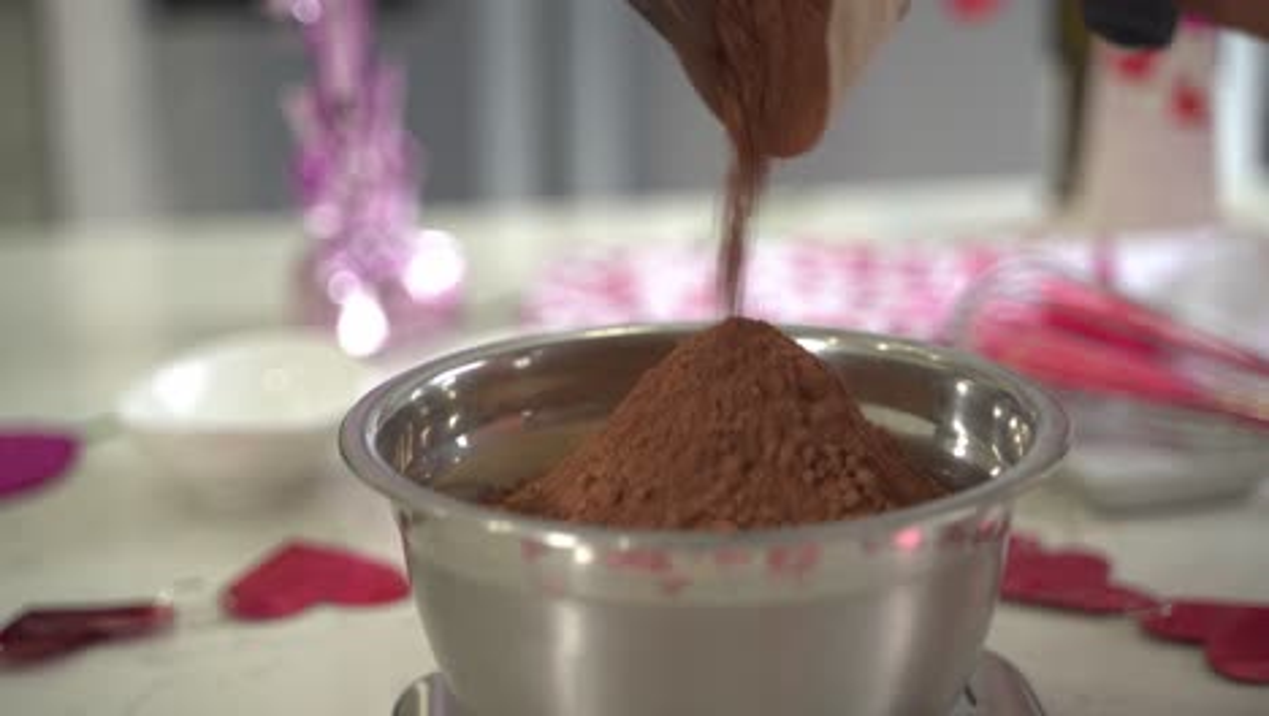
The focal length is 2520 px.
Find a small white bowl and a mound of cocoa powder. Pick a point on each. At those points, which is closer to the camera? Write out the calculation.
Small white bowl: pixel (245, 413), depth ~ 103.6 cm
Mound of cocoa powder: pixel (730, 448), depth ~ 77.4 cm
Comparison: 77.4 < 103.6
Answer: mound of cocoa powder
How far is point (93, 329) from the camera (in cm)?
125.5
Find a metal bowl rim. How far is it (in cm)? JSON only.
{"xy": [698, 541], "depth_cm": 70.4}
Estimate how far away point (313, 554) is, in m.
0.949
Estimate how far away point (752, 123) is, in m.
0.821
